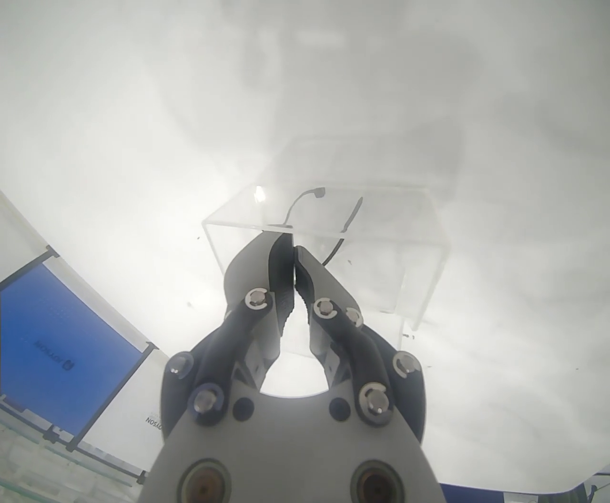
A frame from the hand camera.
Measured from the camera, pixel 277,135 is 10.8 cm away.
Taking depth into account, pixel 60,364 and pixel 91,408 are 55.5 cm apart.
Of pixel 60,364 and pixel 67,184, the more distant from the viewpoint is pixel 60,364.
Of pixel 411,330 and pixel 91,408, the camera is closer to pixel 411,330.
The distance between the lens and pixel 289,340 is 22.8 cm.
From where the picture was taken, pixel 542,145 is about 7.7 cm away.
